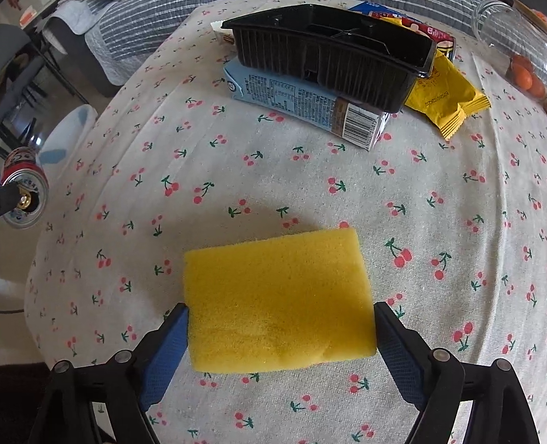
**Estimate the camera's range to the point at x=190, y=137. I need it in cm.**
17.8cm

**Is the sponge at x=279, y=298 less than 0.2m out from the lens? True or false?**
true

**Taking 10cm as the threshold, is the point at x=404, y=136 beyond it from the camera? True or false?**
true

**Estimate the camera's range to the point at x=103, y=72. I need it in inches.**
23.7in

